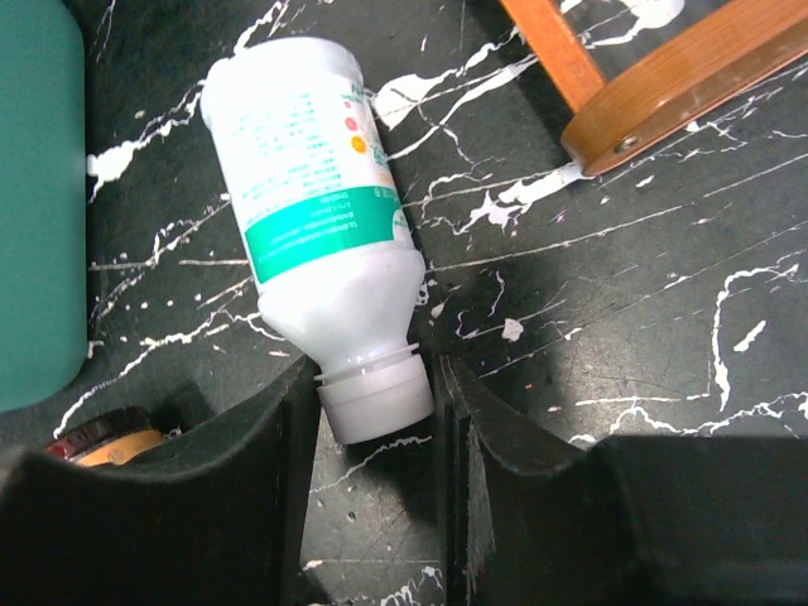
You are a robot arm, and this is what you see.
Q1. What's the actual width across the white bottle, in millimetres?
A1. 40 millimetres

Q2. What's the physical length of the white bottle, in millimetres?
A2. 99 millimetres

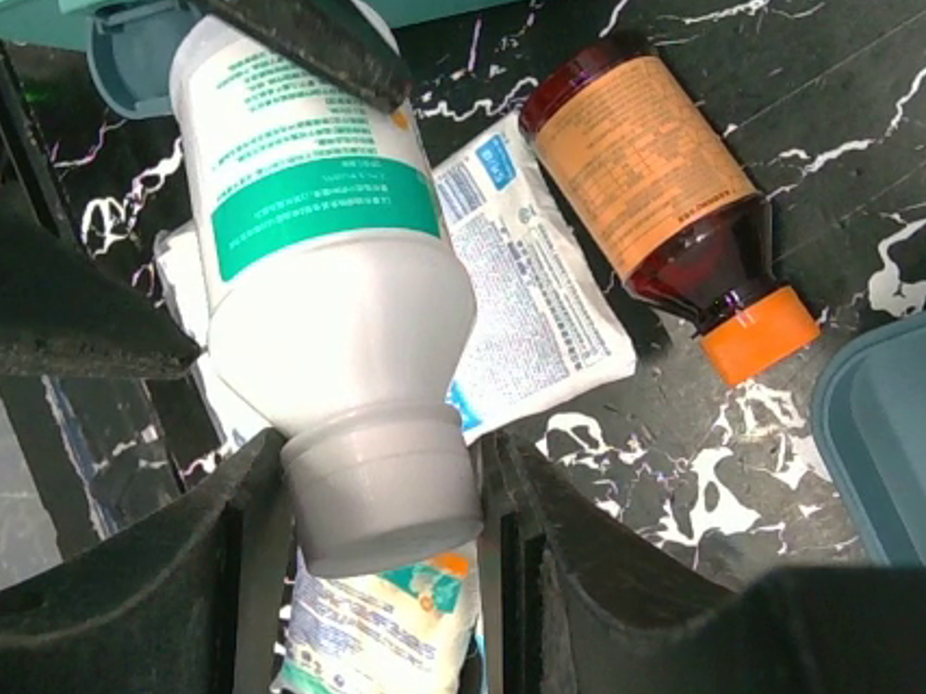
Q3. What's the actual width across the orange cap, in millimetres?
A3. 16 millimetres

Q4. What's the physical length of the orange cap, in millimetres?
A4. 27 millimetres

